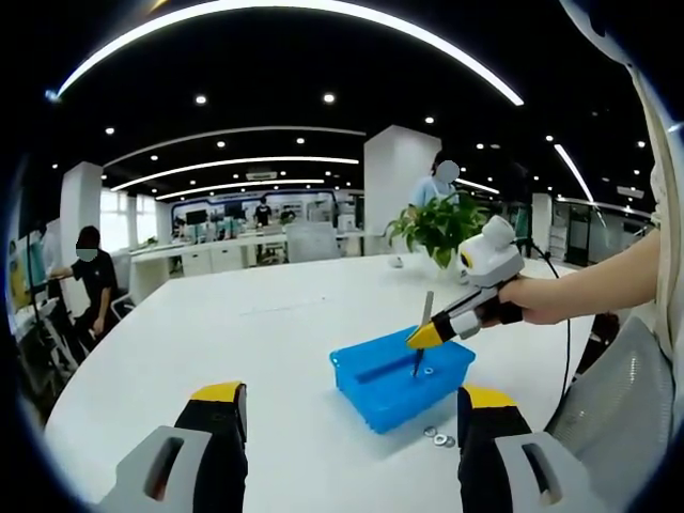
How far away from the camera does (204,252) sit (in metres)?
2.152

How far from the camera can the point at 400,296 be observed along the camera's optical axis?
65.2cm

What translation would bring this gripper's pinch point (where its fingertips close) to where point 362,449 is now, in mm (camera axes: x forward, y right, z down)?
(73, 4, 122)

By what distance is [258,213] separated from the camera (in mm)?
4737

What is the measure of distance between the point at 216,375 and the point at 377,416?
0.261 meters

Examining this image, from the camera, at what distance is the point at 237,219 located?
15.436ft

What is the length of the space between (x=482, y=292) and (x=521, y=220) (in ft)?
5.392

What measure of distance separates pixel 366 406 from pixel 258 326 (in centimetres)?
34.3

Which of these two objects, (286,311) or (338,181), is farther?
(338,181)

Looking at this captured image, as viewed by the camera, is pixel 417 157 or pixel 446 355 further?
pixel 417 157

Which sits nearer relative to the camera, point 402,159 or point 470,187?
point 402,159

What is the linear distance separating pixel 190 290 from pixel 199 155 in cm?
457.8

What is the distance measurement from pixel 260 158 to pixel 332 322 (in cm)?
496.0

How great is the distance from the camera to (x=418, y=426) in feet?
0.704

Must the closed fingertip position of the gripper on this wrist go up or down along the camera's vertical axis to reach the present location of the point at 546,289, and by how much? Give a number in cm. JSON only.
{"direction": "up", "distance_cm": 4.6}

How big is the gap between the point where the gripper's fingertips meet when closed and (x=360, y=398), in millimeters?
122

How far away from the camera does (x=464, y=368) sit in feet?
0.852

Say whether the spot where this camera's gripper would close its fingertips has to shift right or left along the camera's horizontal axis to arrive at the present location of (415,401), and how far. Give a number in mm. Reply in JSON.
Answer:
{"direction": "right", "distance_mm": 63}

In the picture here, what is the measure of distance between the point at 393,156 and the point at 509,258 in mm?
3227

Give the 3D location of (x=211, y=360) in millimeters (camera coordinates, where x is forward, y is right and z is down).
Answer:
(324, -257, 147)

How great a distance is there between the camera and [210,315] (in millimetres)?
503

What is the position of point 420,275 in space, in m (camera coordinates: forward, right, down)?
(0.892, 0.265, -0.012)

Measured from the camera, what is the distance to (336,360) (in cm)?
26.7

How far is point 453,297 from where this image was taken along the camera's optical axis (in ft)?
2.073

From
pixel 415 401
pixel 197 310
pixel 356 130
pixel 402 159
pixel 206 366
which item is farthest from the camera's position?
pixel 356 130

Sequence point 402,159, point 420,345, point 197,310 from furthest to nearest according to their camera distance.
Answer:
point 402,159
point 197,310
point 420,345

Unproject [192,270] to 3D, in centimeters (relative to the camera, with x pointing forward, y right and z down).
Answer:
(211.1, -186.5, -8.5)
